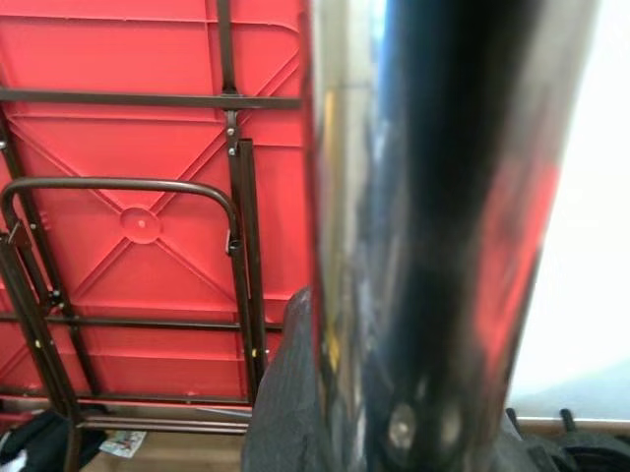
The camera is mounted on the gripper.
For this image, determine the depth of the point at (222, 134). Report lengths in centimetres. 57.9 centimetres or so.
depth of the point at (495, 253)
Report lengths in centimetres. 6.6 centimetres.
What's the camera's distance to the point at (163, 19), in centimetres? Roughly 51.1 centimetres.
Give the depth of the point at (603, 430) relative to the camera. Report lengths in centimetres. Approximately 94.8 centimetres.
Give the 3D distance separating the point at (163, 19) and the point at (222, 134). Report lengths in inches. Close to 6.3 inches.
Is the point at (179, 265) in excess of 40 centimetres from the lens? yep
